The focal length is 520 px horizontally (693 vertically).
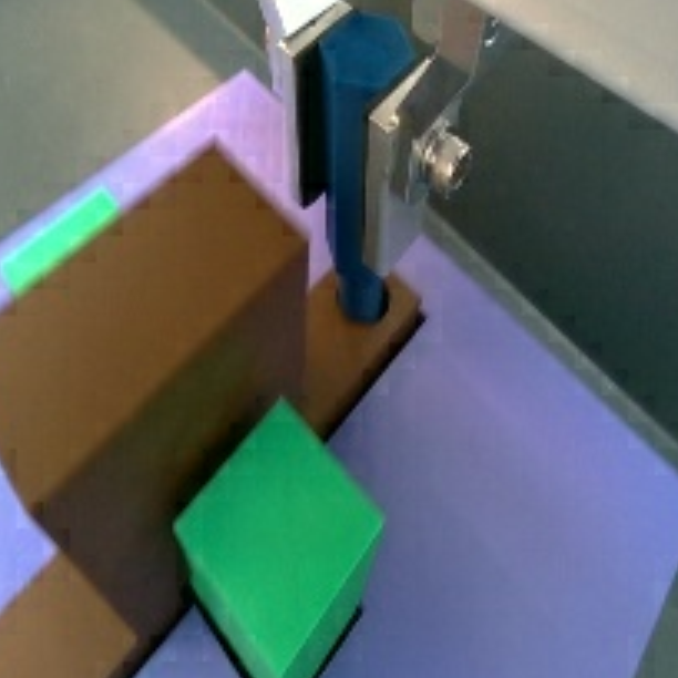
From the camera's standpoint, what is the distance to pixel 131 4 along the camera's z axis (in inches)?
13.90

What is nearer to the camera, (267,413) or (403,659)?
(267,413)

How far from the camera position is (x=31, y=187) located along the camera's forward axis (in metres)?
0.276

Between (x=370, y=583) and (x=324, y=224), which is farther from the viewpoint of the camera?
(x=324, y=224)

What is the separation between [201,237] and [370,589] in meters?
0.094

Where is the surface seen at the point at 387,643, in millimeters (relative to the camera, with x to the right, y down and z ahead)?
(13, 63, 146)

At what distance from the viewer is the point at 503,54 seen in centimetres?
24.1

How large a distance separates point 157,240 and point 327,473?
4.9cm

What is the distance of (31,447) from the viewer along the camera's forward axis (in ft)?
0.260

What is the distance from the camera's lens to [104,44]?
33.2 cm

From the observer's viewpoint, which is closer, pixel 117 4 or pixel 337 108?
pixel 337 108

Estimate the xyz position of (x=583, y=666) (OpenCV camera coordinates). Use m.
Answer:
(0.068, 0.068, 0.147)

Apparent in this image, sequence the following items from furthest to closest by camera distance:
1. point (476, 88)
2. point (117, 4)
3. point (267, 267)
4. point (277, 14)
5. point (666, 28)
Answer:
point (117, 4), point (476, 88), point (277, 14), point (267, 267), point (666, 28)

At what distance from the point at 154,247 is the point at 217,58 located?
0.895ft

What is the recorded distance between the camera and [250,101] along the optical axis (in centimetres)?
23.8

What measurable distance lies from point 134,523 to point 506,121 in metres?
0.219

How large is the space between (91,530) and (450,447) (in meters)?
0.115

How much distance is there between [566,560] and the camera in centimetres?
15.9

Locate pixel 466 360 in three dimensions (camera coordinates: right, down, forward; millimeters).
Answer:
(46, 6, 187)

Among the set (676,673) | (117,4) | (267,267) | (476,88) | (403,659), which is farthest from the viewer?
(117,4)

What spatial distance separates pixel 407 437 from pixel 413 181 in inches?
2.95

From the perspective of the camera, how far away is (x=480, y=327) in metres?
0.193

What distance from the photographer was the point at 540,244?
0.841ft
